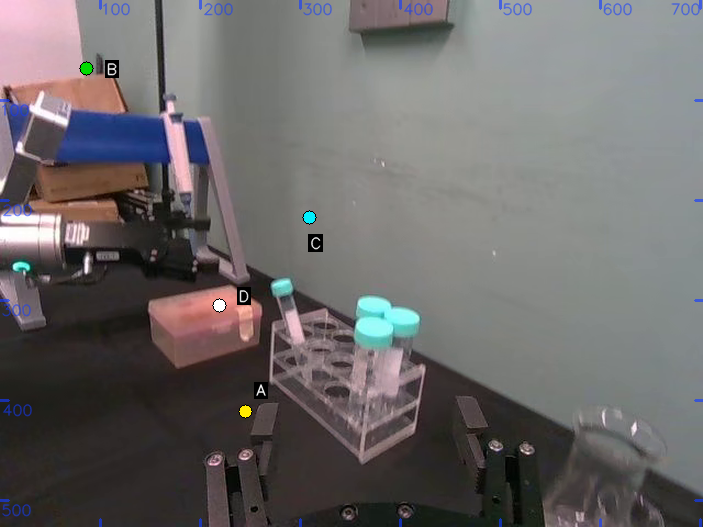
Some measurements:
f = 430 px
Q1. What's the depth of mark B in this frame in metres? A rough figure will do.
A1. approximately 2.47 metres

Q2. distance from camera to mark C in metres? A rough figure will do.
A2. approximately 1.26 metres

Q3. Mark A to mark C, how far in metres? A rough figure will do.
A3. approximately 0.87 metres

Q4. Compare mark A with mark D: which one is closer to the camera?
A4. mark A

